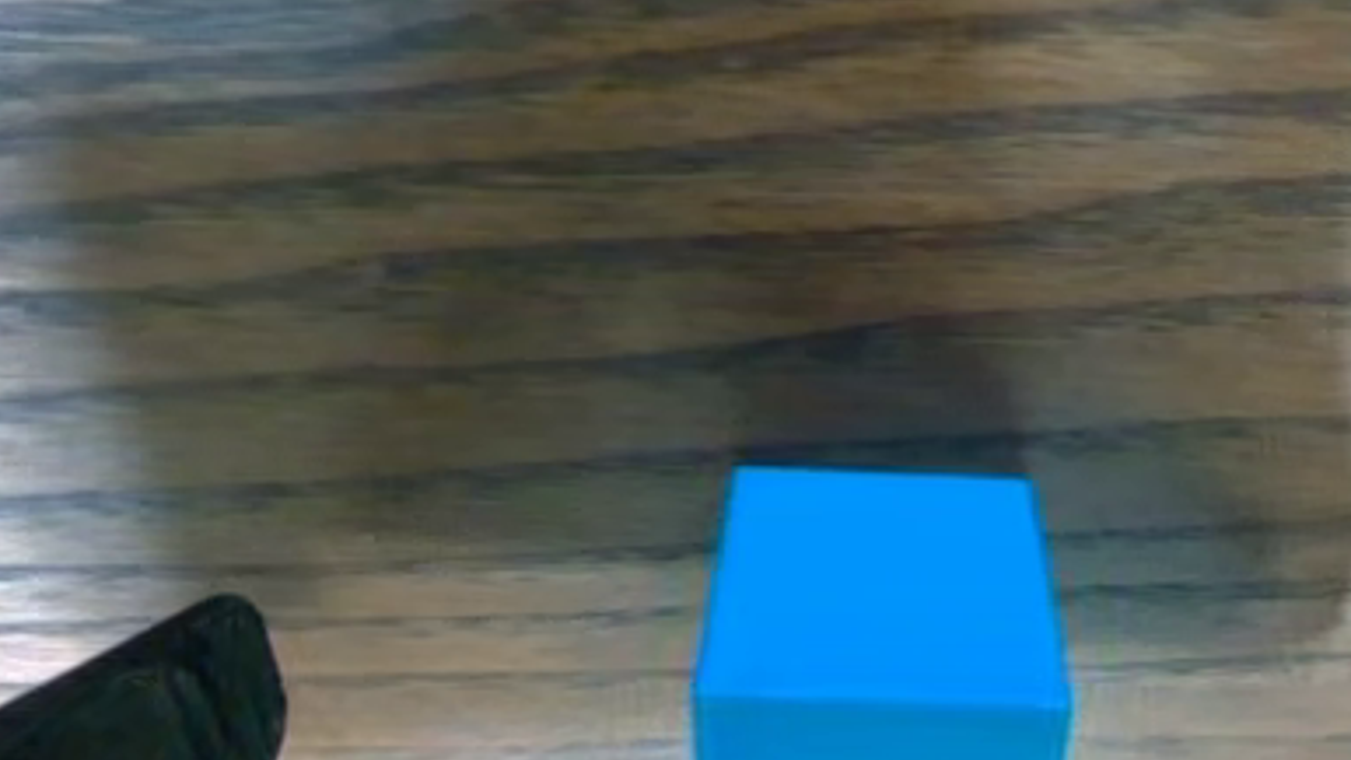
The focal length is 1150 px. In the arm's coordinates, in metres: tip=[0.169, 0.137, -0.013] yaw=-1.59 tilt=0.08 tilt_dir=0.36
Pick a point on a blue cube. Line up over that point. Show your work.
Blue cube: at (883, 674)
Where the gripper would land: (820, 669)
Offset right in the image ≈ 0.005 m
Offset up in the image ≈ 0.015 m
Image right, in the arm's axes = (cos(yaw), sin(yaw)) = (cos(-1.59), sin(-1.59)) = (-0.019, -1.000)
Image up, in the arm's axes = (-sin(yaw), cos(yaw)) = (1.000, -0.019)
Move = offset right × image right + offset up × image up = 0.005 × (-0.019, -1.000) + 0.015 × (1.000, -0.019) = (0.015, -0.005) m
Goal = tip + move = (0.169, 0.137) + (0.015, -0.005) = (0.184, 0.132) m
Length of the move = √(0.015² + (-0.005)²) = 0.016 m
Lined up already (within 0.02 m)? 0.016 < 0.02, so yes
